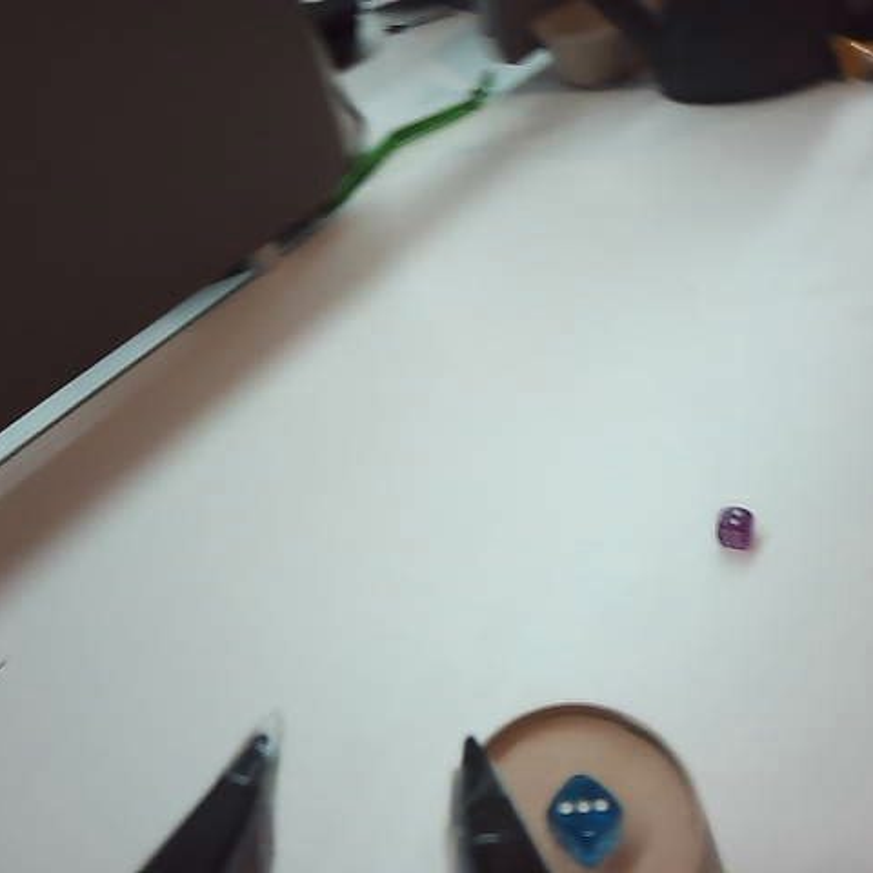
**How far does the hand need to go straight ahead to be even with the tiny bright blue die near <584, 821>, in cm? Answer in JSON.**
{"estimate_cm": 4.2}

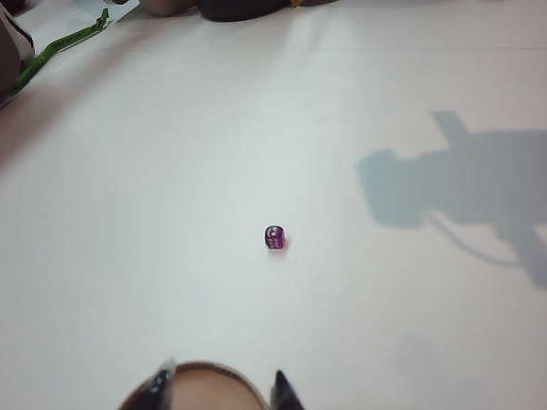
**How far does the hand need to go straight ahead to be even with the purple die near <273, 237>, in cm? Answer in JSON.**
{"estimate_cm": 17.7}

